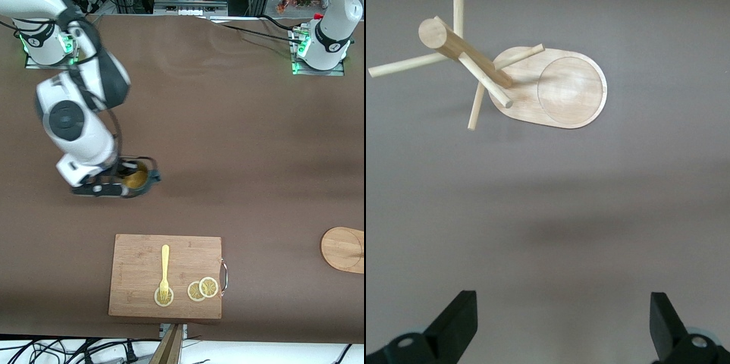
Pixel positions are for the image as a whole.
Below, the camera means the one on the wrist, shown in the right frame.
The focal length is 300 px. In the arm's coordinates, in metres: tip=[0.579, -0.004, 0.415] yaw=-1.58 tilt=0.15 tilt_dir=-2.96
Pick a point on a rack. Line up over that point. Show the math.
Rack: at (567, 91)
Where the gripper would land: (572, 167)
Gap right in the picture ≈ -0.004 m
Gap up in the picture ≈ 0.142 m
Picture right, in the arm's axes = (cos(yaw), sin(yaw)) = (cos(-1.58), sin(-1.58)) = (-0.009, -1.000)
Picture up, in the arm's axes = (-sin(yaw), cos(yaw)) = (1.000, -0.009)
Move = gap right · picture right + gap up · picture up = -0.004 · (-0.009, -1.000) + 0.142 · (1.000, -0.009) = (0.142, 0.003) m
Target = tip + move = (0.579, -0.004) + (0.142, 0.003) = (0.721, -0.001) m
Length of the move = √(0.142² + 0.003²) = 0.142 m
Already lined up (within 0.02 m)? 0.142 ≥ 0.02, so no
